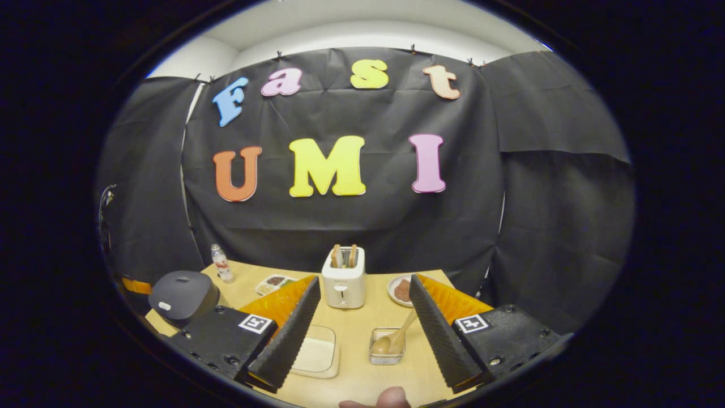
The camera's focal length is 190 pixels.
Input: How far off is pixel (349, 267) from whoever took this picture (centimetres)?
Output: 58.4 cm
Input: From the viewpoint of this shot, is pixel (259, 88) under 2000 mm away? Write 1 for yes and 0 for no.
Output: 1
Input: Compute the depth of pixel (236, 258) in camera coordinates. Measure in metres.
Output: 0.872 m
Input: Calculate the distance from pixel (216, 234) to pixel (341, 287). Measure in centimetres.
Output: 89.7 cm
